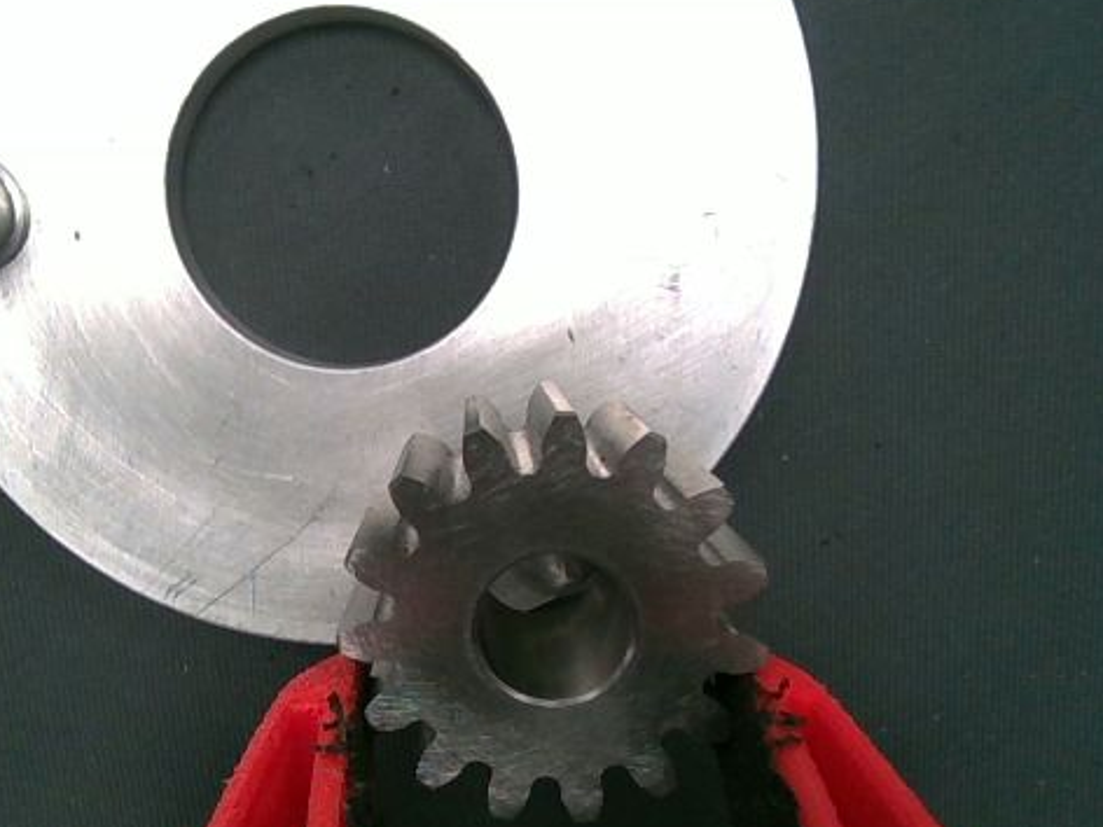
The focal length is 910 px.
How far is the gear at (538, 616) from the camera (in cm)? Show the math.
Physical size ≈ 4.1 cm
Endpoints: (419, 780), (664, 444)
Apparent size = √((664 - 419)² + (780 - 444)²) = 416 px
Depth = focal length × physical size / apparent size = 910 × 4.1 / 416 = 9.0 cm
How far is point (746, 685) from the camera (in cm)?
8.5
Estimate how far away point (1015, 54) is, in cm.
13.3
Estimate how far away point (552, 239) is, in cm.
13.2
